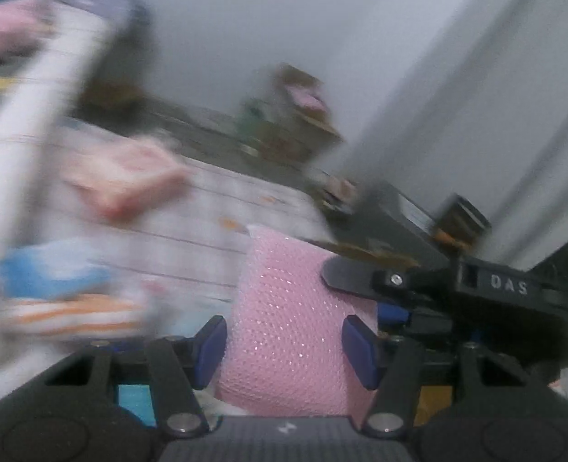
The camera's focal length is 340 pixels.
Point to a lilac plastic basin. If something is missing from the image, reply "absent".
absent

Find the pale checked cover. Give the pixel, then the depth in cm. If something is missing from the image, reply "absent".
[209, 215], 57.5 cm

